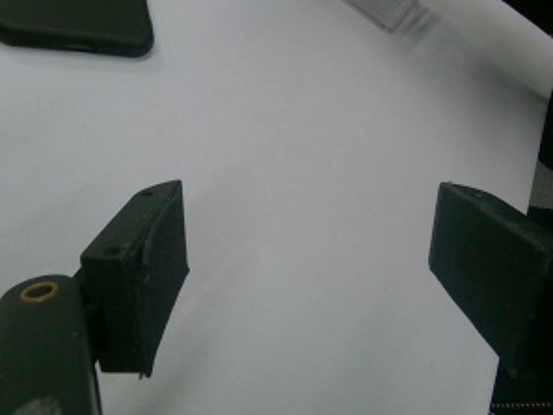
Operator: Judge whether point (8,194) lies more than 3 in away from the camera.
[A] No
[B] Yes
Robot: B
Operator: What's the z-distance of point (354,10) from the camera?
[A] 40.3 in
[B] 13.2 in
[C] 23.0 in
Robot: B
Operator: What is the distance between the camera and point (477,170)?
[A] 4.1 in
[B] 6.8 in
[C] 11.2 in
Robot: C
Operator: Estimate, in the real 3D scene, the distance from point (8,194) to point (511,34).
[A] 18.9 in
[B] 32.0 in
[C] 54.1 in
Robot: A
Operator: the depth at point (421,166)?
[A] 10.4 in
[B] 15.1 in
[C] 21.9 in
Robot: A
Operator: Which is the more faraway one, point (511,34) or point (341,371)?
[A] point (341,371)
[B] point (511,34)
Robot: B
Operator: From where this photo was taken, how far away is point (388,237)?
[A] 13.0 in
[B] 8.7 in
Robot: B
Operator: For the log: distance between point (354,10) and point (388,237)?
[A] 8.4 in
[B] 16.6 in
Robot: A
